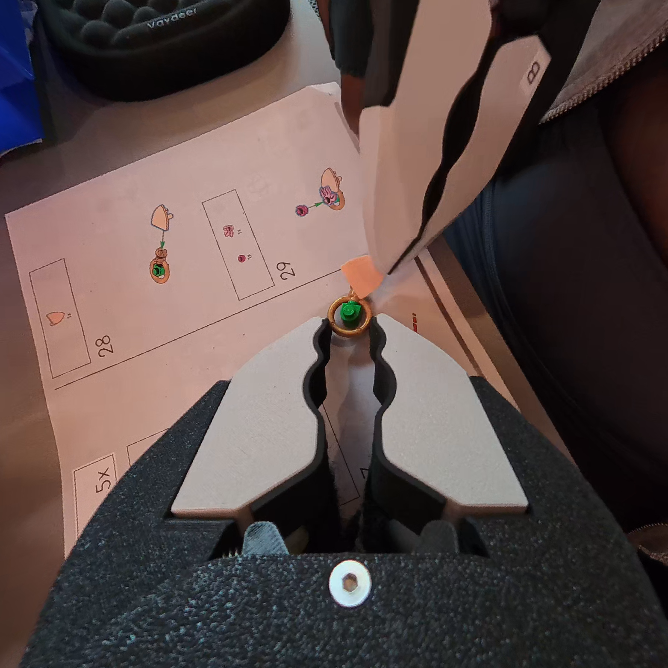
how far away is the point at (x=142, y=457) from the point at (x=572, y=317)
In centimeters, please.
21

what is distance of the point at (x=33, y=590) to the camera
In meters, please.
0.13

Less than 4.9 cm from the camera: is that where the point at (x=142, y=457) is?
no

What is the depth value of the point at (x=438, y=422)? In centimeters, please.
8

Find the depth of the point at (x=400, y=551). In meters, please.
0.12

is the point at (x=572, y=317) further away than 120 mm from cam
yes

